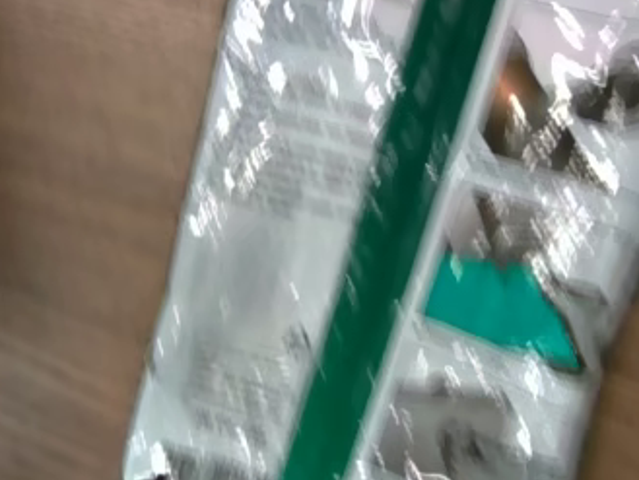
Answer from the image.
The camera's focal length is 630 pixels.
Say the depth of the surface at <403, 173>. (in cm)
approx. 16.9 cm

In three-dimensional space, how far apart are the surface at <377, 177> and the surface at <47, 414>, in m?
approx. 0.146 m

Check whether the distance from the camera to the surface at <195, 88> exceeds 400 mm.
no

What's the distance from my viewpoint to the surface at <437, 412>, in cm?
approx. 16.8 cm

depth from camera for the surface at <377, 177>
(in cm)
approx. 17.1 cm

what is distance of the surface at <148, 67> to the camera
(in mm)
approx. 200 mm

